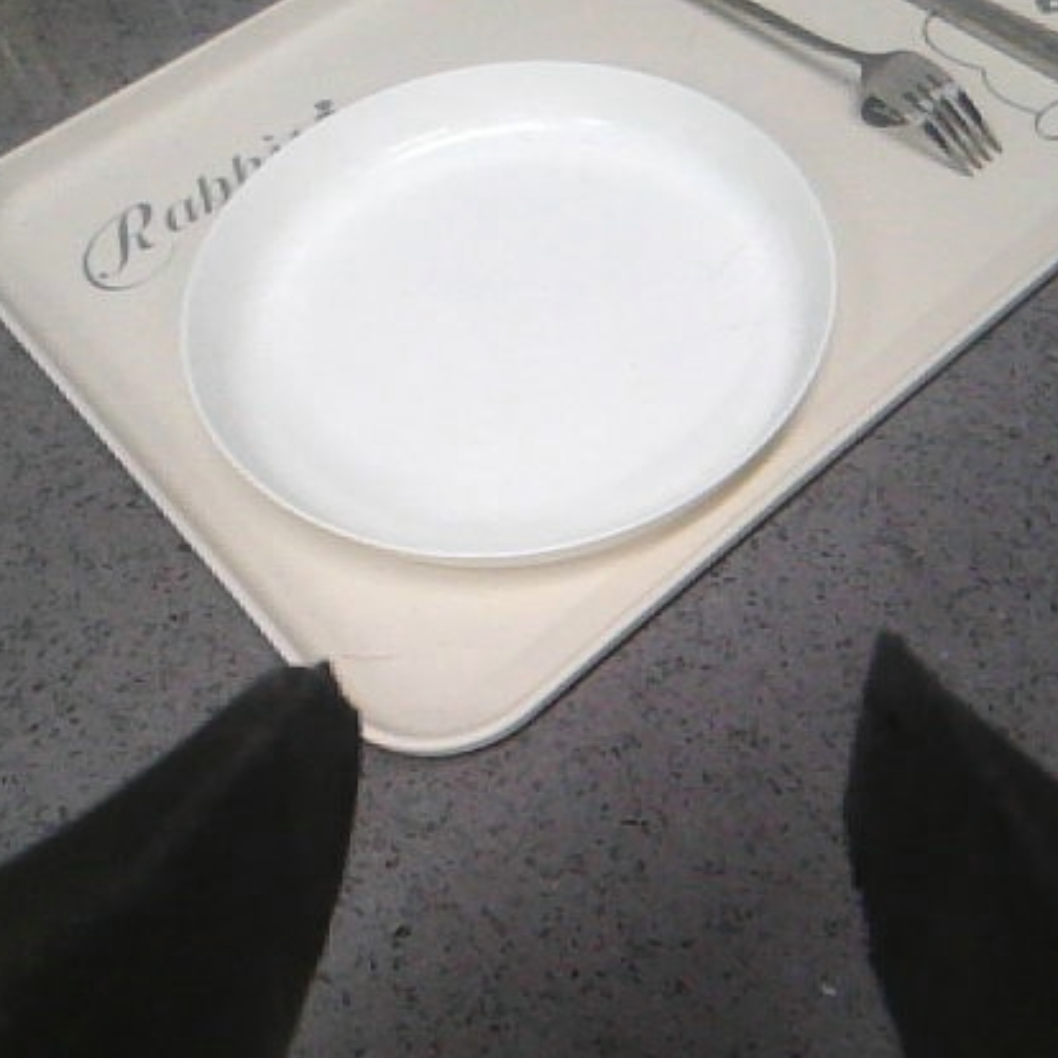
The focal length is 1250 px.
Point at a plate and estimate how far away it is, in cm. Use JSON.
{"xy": [517, 302], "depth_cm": 37.0}
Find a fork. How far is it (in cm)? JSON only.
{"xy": [903, 90], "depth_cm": 40.9}
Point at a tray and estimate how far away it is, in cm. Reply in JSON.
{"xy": [75, 231], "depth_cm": 40.3}
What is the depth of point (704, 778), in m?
0.289
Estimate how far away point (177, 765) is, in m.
0.093
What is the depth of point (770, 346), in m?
0.350
